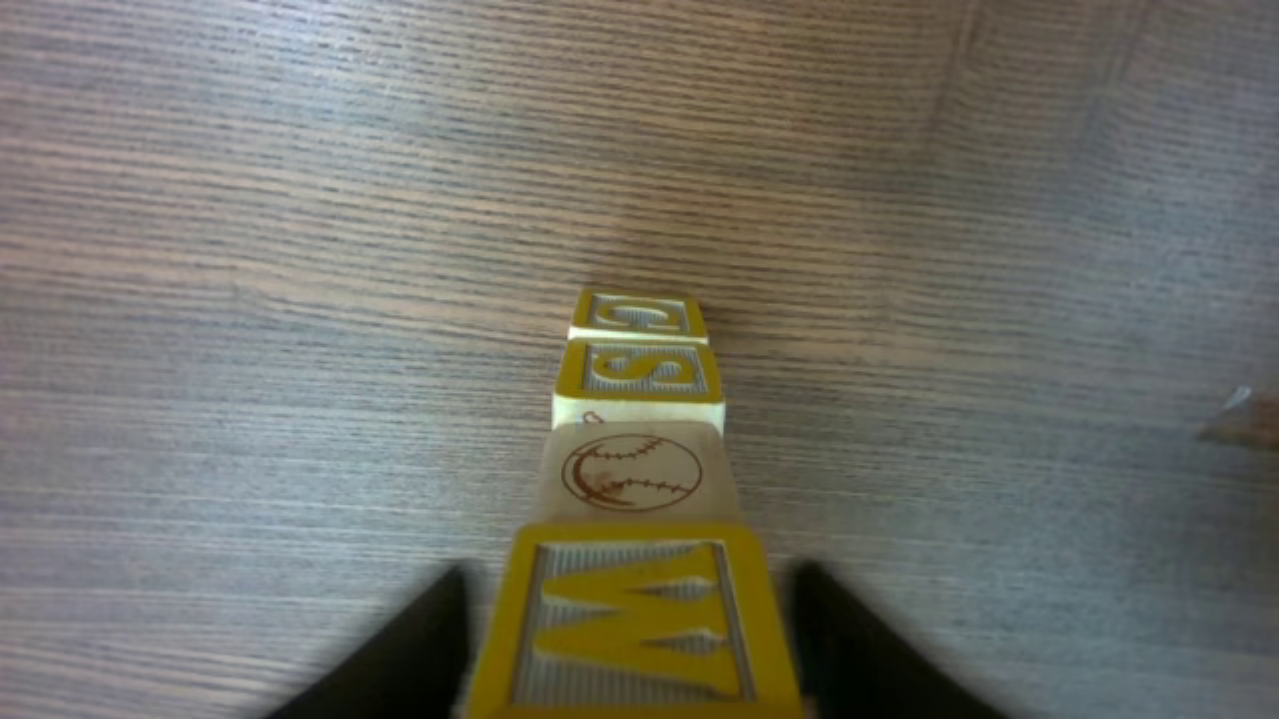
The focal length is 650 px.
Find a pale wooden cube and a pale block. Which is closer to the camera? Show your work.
Pale wooden cube: pixel (628, 470), depth ~ 9.6 cm
Pale block: pixel (620, 316), depth ~ 14.7 cm
Compare the depths: 9.6 < 14.7
Closer to the camera: pale wooden cube
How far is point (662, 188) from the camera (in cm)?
15.4
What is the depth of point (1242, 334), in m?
0.170
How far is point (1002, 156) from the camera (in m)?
0.152
